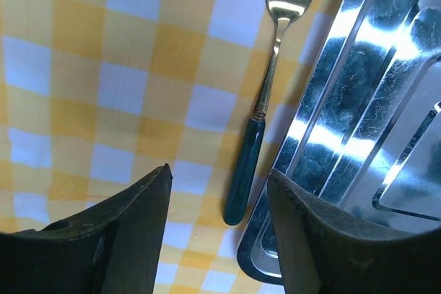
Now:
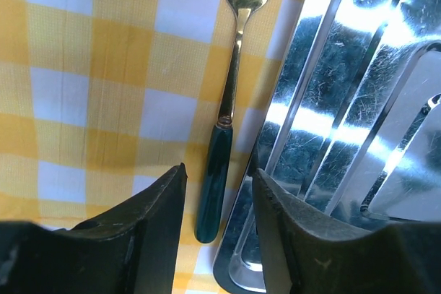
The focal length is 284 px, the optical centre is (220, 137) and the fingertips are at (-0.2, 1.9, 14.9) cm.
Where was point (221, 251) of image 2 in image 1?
[246, 235]
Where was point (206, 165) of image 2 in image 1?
[239, 154]
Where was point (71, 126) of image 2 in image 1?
[127, 113]
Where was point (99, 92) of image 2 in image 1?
[155, 86]
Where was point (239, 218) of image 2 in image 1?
[265, 204]
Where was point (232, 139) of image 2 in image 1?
[264, 130]
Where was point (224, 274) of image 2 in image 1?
[246, 257]
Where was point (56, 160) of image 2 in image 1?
[110, 144]
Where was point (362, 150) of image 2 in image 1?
[376, 147]
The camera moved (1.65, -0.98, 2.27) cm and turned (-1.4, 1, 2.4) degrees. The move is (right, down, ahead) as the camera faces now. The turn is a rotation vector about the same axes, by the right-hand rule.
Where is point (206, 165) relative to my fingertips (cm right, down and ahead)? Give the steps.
Match in image 1: (239, 154)
Lens distortion: small
With the camera's turn undone = (239, 154) rotated by (1.4, -1, -2.4) degrees = (235, 146)
Parallax in x = 235 - 206 = 29 px
Pixels from centre = 235 - 220 = 15 px
Depth = (focal length × move right - pixels from centre × move ahead) / parallax = (284 × 1.65 - 15 × 2.27) / 29 = (468.6 - 34.05) / 29 = 434.55 / 29 = 15.0 cm
Right of the camera = (x - centre x) × depth / focal length = (206 - 220) × 15.0 / 284 = -0.7 cm
Down from the camera = (y - centre y) × depth / focal length = (165 - 137) × 15.0 / 284 = 1.5 cm
Offset = (right, down, depth) - fingertips = (-0.7, 1.5, 15.0) - (-0.2, 1.9, 14.9) = (-0.5, -0.4, 0.1) cm
Between the fingers? yes
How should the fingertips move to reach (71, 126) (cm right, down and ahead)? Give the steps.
Match in image 1: (127, 113)
Lens distortion: small
With the camera's turn undone = (127, 113) rotated by (1.4, -1, -2.4) degrees = (120, 110)
Parallax in x = 120 - 71 = 49 px
Pixels from centre = 120 - 220 = -100 px
Depth = (focal length × move right - pixels from centre × move ahead) / parallax = (284 × 1.65 - (-100) × 2.27) / 49 = (468.6 - (-227)) / 49 = 695.6 / 49 = 14.2 cm
Right of the camera ≈ -7.6 cm
Down from the camera ≈ -0.6 cm
Offset = (right, down, depth) - fingertips = (-7.6, -0.6, 14.2) - (-0.2, 1.9, 14.9) = (-7.4, -2.5, -0.7) cm
Between the fingers? no
